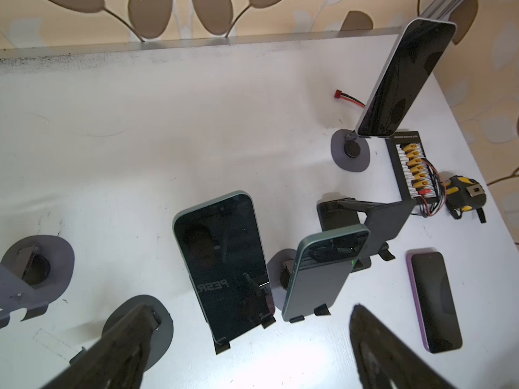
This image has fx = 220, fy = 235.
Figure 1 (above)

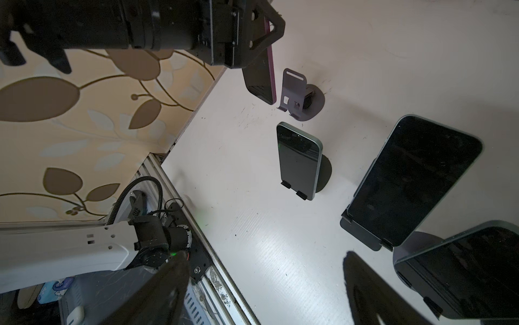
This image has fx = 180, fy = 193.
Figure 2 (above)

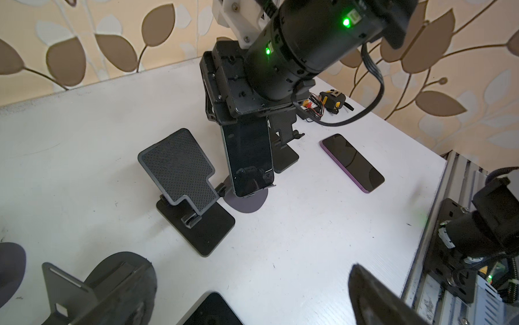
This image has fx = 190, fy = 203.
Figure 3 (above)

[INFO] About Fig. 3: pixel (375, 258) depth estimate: 327 millimetres.
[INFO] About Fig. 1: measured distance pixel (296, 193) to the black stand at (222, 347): 237 millimetres.
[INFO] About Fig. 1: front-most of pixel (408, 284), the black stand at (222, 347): The black stand at (222, 347).
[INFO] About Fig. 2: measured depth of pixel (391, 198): 221 millimetres.
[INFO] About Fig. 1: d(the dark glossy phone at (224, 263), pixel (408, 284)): 355 millimetres.
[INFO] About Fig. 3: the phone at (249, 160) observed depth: 276 millimetres.
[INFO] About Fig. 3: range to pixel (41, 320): 204 millimetres.
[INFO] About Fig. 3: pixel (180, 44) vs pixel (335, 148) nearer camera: Pixel (335, 148).
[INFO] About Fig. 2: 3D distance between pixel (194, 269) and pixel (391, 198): 430 millimetres.
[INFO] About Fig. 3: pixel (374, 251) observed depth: 334 millimetres.
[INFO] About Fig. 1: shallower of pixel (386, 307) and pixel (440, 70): Pixel (386, 307).
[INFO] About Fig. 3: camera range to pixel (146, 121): 404 millimetres.
